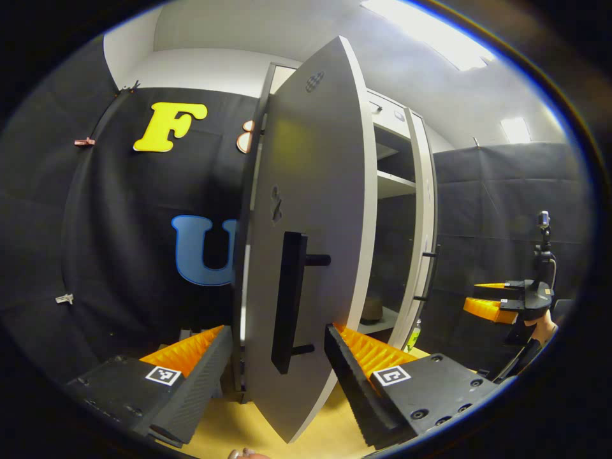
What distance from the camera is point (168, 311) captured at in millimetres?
697

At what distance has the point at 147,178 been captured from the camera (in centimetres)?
64.2

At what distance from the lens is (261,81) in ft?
2.983

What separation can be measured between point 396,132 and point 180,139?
0.867 meters

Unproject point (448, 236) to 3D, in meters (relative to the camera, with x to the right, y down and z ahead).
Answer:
(0.973, 0.045, 1.139)

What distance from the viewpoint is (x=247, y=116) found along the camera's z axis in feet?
2.899

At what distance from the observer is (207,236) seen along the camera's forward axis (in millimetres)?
807

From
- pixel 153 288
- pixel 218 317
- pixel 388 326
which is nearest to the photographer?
pixel 388 326

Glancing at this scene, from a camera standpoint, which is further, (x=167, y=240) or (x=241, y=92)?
(x=241, y=92)

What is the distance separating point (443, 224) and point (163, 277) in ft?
5.451

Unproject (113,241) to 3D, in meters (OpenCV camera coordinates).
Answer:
(-0.785, 0.055, 0.556)

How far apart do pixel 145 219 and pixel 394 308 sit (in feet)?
3.367

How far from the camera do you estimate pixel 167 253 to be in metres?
0.711

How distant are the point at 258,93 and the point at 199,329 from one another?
147.8 centimetres

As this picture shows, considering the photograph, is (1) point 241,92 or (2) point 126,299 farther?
(1) point 241,92

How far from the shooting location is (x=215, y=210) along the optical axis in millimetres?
821

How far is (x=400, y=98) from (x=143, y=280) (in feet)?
8.959

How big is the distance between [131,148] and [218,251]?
0.684 metres

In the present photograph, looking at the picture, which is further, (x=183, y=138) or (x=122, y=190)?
(x=183, y=138)

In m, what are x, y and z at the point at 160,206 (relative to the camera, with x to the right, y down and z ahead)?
(-0.599, -0.112, 0.689)

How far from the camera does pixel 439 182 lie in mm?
1197

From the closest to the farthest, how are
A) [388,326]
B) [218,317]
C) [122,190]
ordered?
[388,326], [122,190], [218,317]

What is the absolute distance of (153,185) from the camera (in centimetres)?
66.1
